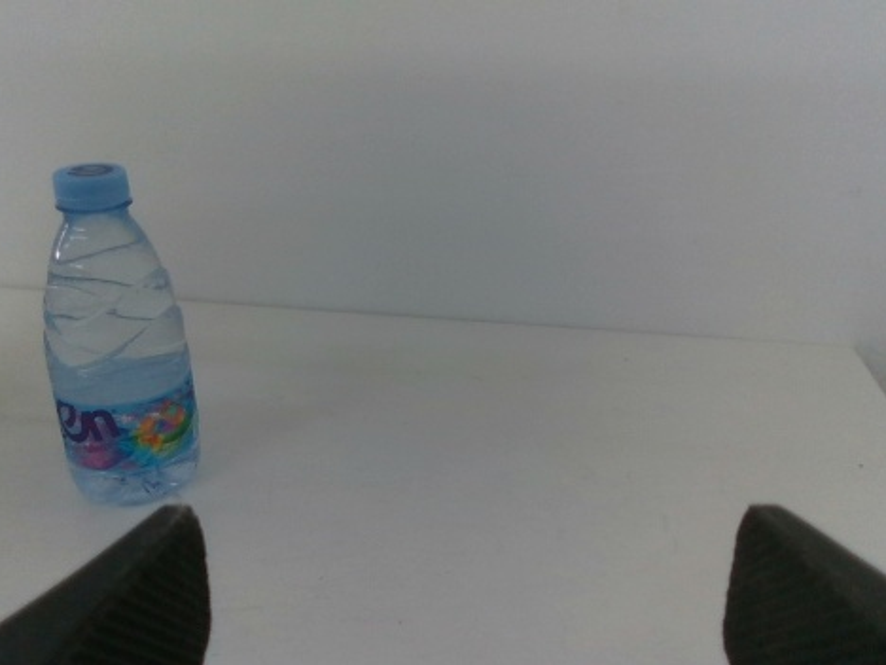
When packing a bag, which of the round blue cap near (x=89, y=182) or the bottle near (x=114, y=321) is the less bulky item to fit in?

the round blue cap

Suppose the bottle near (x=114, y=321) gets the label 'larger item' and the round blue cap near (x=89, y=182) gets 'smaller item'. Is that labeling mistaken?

no

